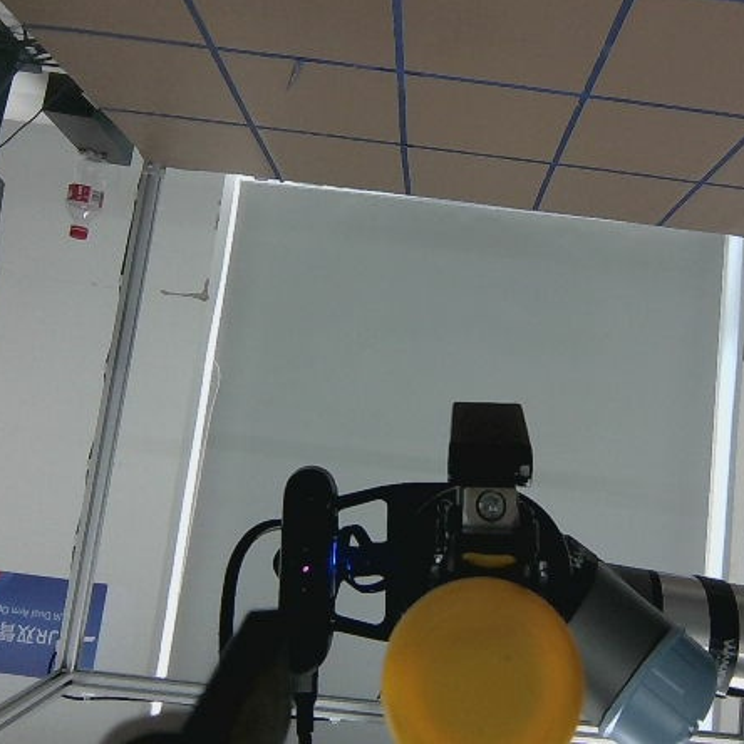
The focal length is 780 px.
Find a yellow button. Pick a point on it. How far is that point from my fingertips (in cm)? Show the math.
Where the fingertips would meet: at (521, 622), depth ≈ 16.0 cm
Yellow button: at (481, 669), depth ≈ 25.5 cm
Forward = object depth - fingertip depth = 25.5 - 16.0 = 9.5 cm
Right of the fingertips ≈ -0.6 cm
Down from the fingertips ≈ 4.9 cm
Straight-line distance = √(forward² + right² + down²) = √(9.5² + (-0.6)² + 4.9²) = 10.7 cm
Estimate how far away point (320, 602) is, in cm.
36.2
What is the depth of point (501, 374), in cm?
251.0
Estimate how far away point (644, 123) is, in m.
1.065
